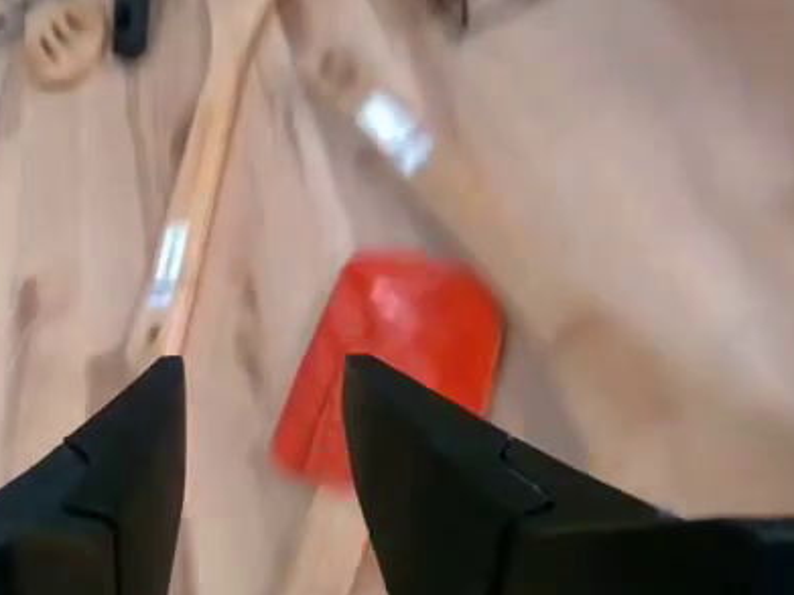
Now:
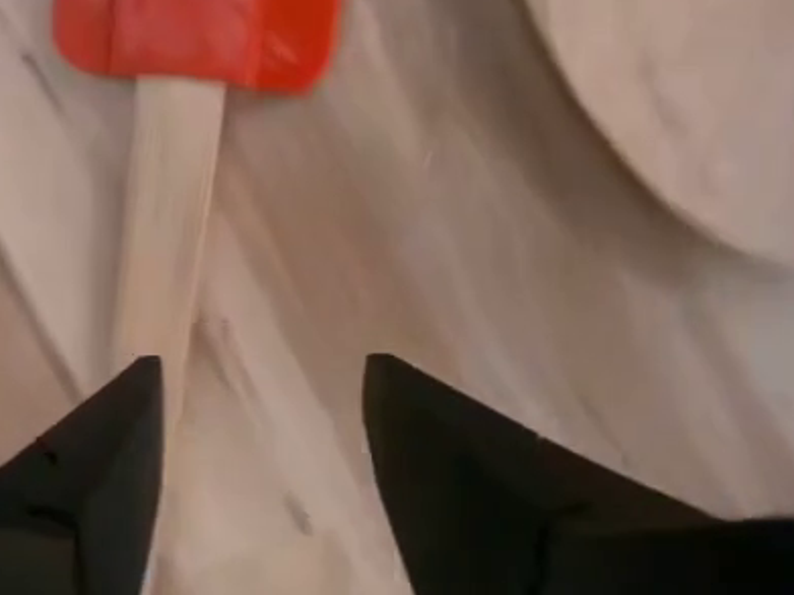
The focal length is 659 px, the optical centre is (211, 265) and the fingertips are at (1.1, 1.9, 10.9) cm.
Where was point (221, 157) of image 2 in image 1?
[362, 557]
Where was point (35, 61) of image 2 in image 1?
[256, 463]
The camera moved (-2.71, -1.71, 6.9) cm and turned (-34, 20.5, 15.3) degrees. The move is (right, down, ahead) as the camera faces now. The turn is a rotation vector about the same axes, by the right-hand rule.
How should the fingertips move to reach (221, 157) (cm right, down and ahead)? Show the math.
Match in image 1: (362, 557)
Lens distortion: small
Without the rotation = (362, 557) rotated by (34, -20.5, -15.3) degrees = (131, 132)
Parallax in x = 131 - 221 = -90 px
Pixels from centre = 131 - 211 = -80 px
Depth = (focal length × move right - pixels from centre × move ahead) / parallax = (659 × (-2.71) - (-80) × 6.9) / (-90) = (-1785.89 - (-552)) / (-90) = -1233.89 / (-90) = 13.7 cm
Right of the camera = (x - centre x) × depth / focal length = (221 - 211) × 13.7 / 659 = 0.2 cm
Down from the camera = (y - centre y) × depth / focal length = (157 - 265) × 13.7 / 659 = -2.2 cm
From the fingertips = (right, down, depth) - fingertips = (0.2, -2.2, 13.7) - (1.1, 1.9, 10.9) = (-0.9, -4.1, 2.8) cm
Would closing now pinch that exact spot? no
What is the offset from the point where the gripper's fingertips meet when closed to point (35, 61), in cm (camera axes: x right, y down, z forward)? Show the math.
Match in image 1: (256, 463)
Lens distortion: small, but the shift is too small to rely on once the turn is undone
Estimated depth ≈ 15.2 cm
Right of the camera = (x - centre x) × depth / focal length = (35 - 211) × 15.2 / 659 = -4.1 cm
Down from the camera = (y - centre y) × depth / focal length = (61 - 265) × 15.2 / 659 = -4.7 cm
From the fingertips = (right, down, depth) - fingertips = (-4.1, -4.7, 15.2) - (1.1, 1.9, 10.9) = (-5.2, -6.6, 4.3) cm
Would closing now pinch that exact spot? no
